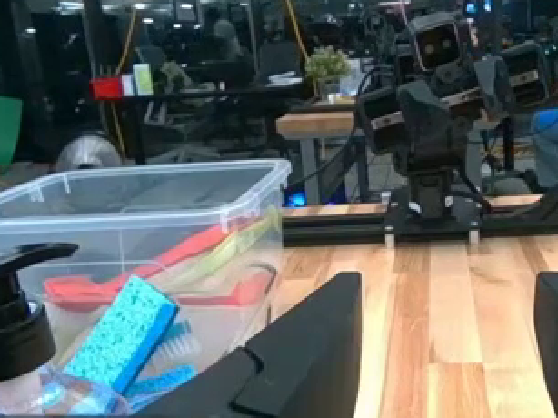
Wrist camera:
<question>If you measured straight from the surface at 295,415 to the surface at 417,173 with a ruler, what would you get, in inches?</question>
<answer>27.2</answer>
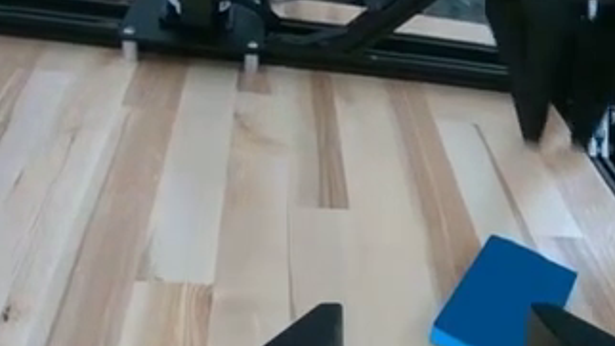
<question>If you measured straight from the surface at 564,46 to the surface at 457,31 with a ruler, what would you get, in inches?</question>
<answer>17.1</answer>
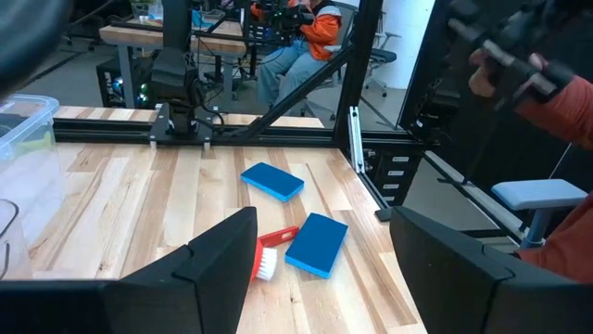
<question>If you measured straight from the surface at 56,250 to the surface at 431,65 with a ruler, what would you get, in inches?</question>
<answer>109.3</answer>
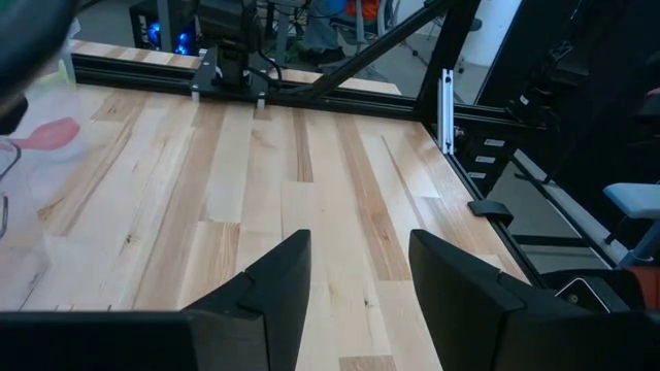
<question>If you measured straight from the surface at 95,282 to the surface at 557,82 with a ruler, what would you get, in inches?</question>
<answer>30.2</answer>
